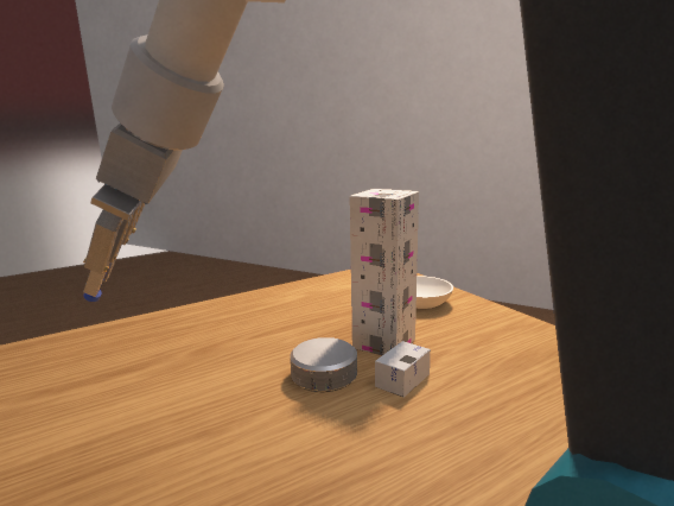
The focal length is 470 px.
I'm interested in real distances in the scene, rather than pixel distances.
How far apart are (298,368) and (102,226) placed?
0.317 metres

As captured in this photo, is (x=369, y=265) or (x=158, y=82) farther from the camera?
(x=369, y=265)

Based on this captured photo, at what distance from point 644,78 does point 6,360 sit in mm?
792

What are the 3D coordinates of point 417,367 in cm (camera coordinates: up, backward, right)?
(-13.9, -56.7, 9.7)

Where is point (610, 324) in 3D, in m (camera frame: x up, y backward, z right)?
(-0.033, -0.213, 0.125)

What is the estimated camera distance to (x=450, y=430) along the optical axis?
491 millimetres

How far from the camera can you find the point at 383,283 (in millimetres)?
622

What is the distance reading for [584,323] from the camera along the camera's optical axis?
224 mm

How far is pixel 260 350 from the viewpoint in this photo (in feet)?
2.220

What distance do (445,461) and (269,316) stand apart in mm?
420

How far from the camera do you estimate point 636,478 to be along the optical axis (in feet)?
0.703

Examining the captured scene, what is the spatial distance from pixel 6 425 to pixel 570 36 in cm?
63.1

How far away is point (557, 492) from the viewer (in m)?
0.234

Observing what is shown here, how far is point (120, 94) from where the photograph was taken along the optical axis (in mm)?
285

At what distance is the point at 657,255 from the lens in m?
0.200

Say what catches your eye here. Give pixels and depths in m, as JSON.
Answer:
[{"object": "box", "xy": [383, 269], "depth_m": 0.616}, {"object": "can", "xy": [323, 365], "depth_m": 0.562}]
